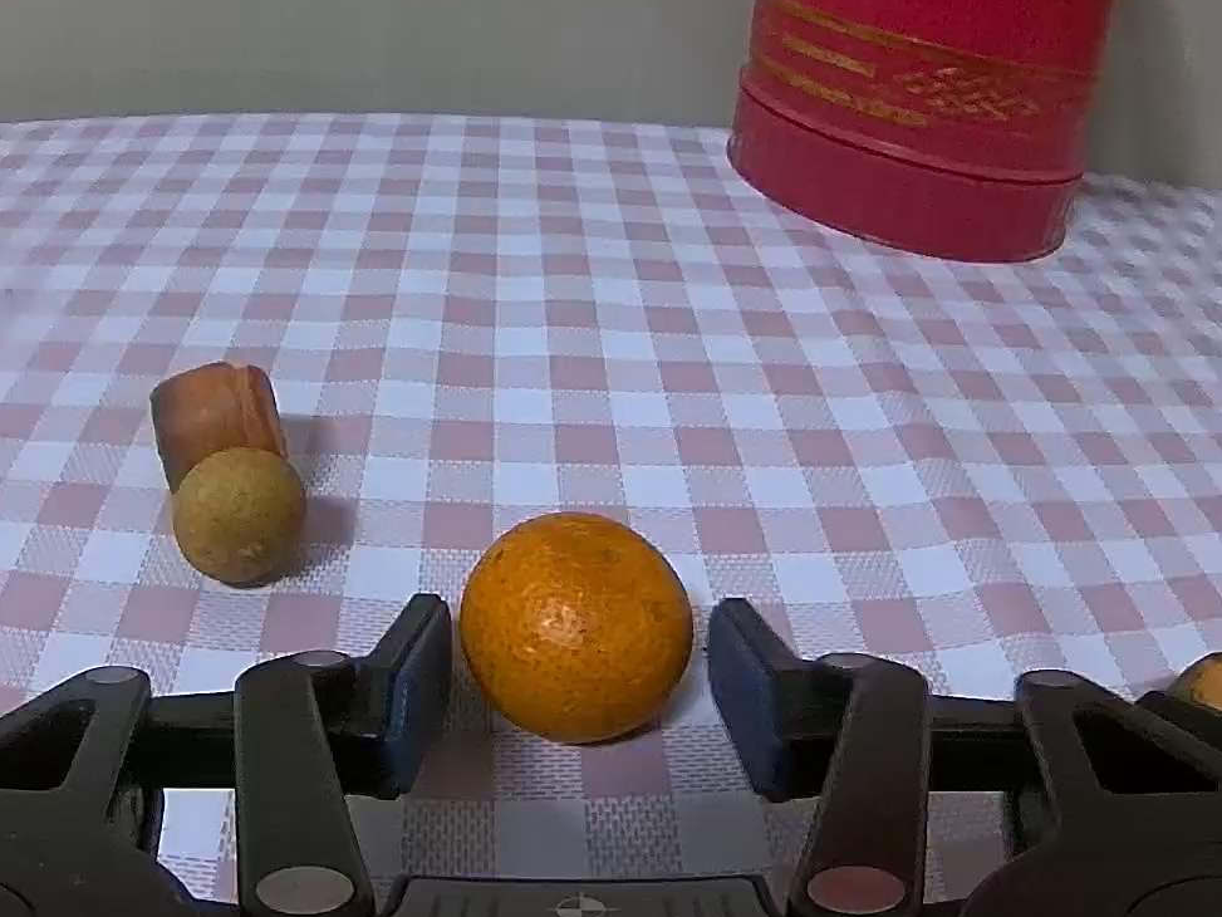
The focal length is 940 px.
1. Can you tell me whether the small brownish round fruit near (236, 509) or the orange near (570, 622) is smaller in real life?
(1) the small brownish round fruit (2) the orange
(1) the small brownish round fruit
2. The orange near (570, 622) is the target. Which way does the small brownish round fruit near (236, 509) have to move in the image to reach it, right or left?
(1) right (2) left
(1) right
